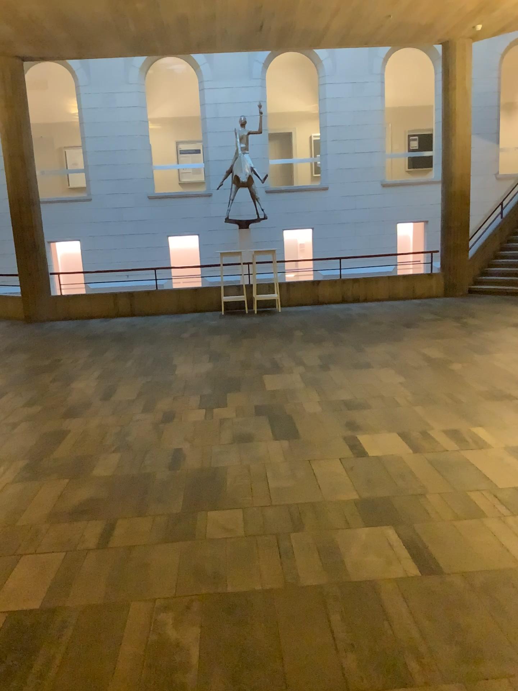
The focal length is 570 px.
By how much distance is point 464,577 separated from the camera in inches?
98.3

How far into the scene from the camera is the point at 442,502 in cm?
316

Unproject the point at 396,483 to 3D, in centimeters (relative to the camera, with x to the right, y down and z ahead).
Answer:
(83, 87, 343)

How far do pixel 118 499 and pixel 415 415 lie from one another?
243 cm

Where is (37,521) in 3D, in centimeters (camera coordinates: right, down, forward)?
(-122, 102, 318)

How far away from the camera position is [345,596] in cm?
241

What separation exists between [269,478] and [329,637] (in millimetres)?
1476

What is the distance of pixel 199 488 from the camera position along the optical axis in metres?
3.50

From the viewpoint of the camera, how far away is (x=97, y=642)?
2.21 meters

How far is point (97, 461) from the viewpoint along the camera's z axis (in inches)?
156

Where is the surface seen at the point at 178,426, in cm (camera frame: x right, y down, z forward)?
(-65, 72, 463)

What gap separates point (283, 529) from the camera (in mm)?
2984

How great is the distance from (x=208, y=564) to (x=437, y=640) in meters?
1.07

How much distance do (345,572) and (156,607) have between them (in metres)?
0.84

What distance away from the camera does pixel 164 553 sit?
9.18 ft

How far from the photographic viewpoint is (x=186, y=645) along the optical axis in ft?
7.13
